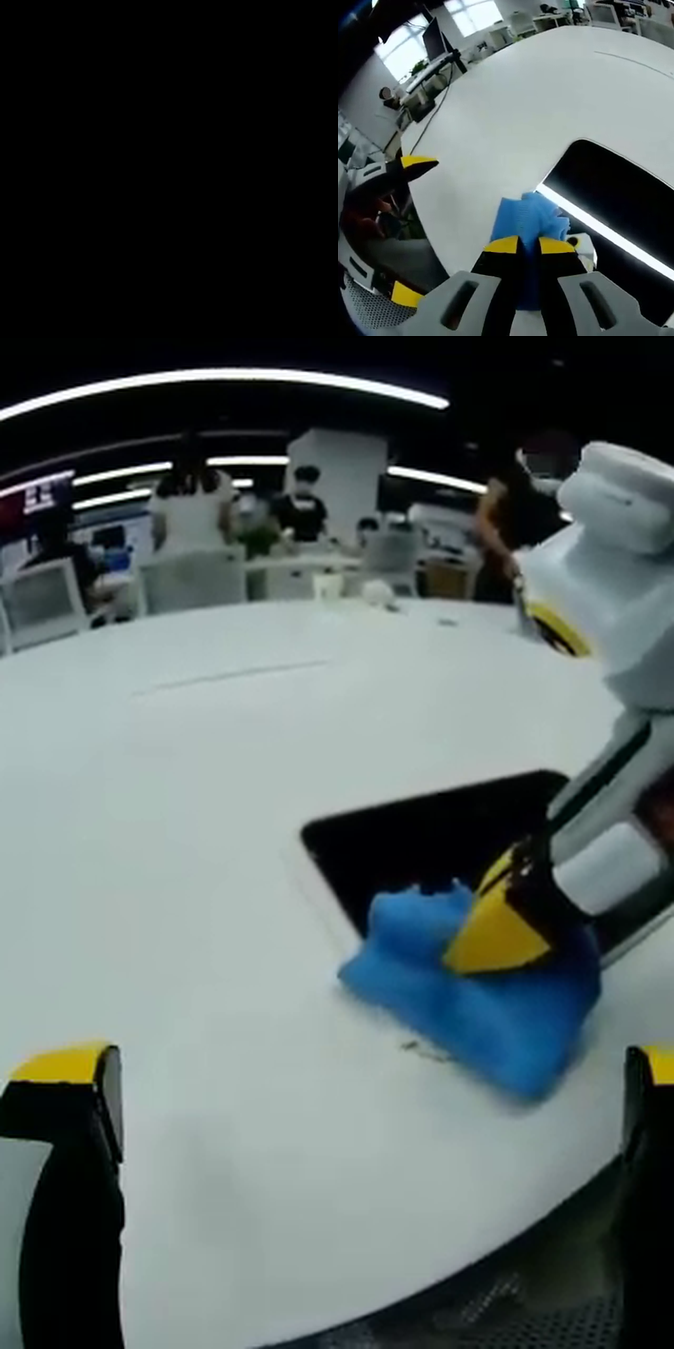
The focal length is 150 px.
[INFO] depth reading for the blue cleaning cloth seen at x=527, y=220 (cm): 10.7
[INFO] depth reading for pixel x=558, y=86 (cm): 23.4
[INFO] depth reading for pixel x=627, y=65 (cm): 19.9
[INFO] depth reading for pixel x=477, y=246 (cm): 15.3
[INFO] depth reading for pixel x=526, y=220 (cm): 10.8
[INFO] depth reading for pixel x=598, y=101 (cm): 18.2
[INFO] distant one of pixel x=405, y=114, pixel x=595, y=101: pixel x=405, y=114
